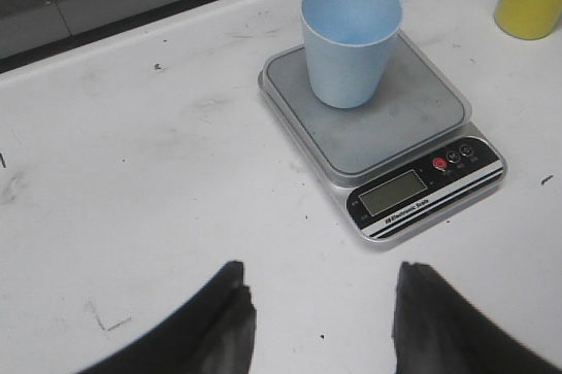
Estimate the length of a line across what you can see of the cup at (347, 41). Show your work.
Physical size ≈ 6.5 cm
Edge pixels: (304, 41), (395, 41)
Size in the image = 395 − 304 = 91 px
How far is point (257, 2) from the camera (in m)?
0.55
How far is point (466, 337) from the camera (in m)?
0.09
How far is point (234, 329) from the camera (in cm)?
10.4
